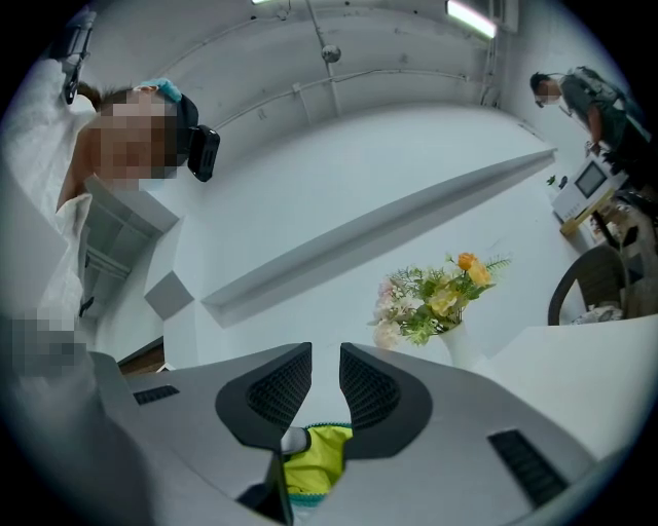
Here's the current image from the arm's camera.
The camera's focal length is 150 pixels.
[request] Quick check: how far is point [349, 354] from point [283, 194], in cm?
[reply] 97.7 cm
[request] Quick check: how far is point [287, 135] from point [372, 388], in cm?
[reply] 207.7 cm
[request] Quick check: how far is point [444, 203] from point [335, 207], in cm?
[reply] 67.8 cm
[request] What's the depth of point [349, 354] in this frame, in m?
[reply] 0.091 m
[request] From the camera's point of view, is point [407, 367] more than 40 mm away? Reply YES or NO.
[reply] YES
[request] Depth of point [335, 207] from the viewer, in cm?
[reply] 73.6 cm
